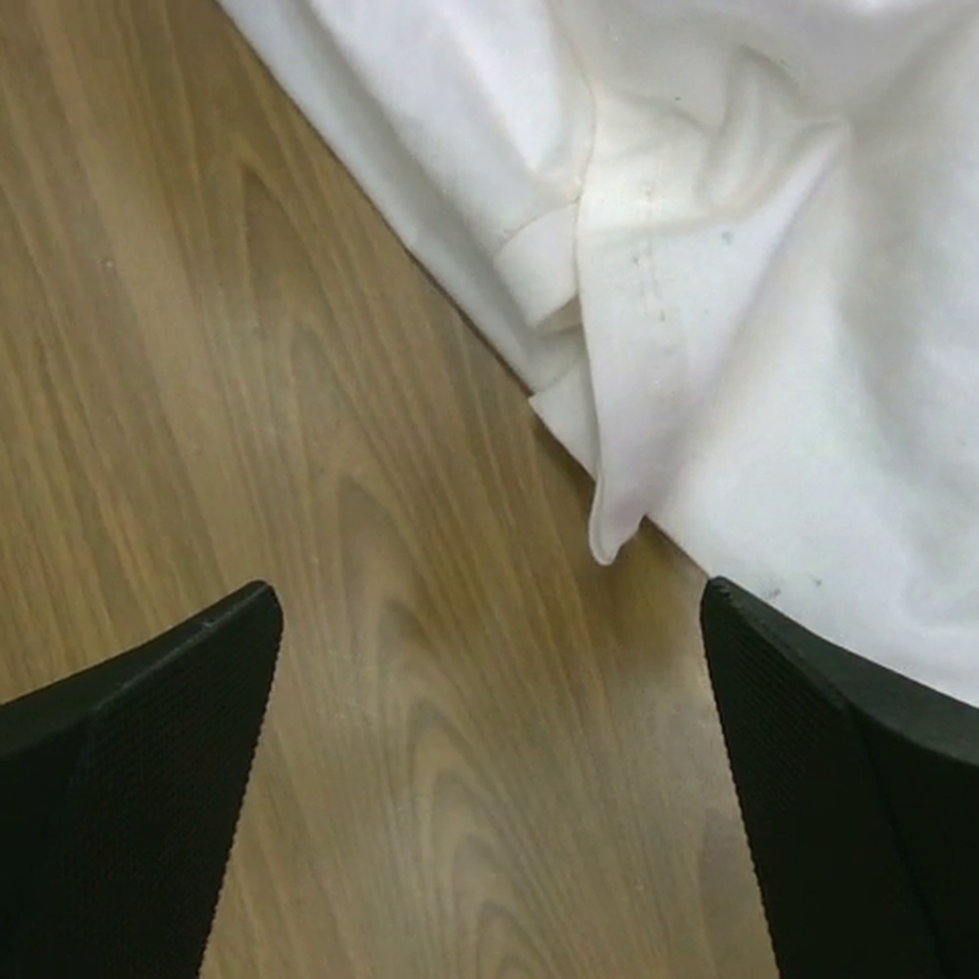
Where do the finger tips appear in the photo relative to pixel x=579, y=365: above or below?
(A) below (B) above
A

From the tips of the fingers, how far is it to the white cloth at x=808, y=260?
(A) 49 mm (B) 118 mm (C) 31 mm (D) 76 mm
B

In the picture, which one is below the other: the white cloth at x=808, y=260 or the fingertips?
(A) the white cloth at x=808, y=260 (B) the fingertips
B

